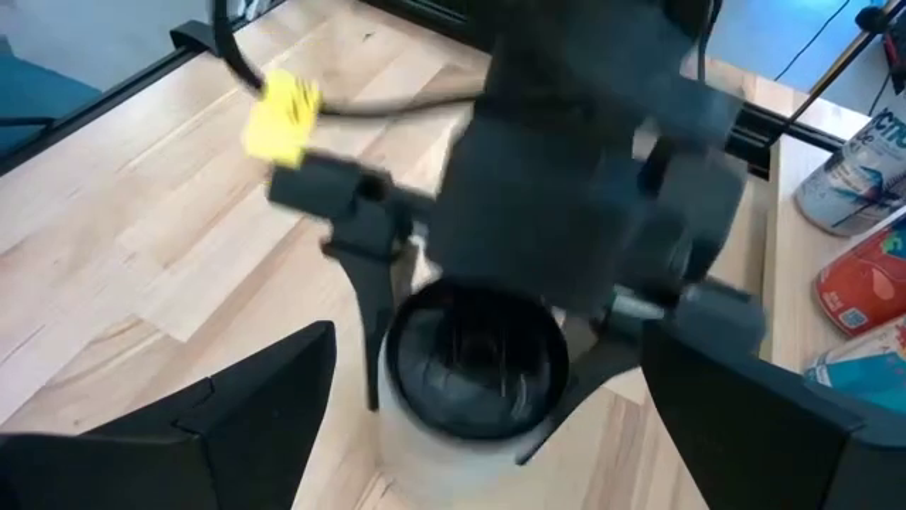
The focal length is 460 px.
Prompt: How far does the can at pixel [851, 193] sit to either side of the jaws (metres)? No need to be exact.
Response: It's 0.28 m to the right.

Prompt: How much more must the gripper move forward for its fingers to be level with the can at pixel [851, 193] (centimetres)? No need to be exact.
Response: About 23 cm.

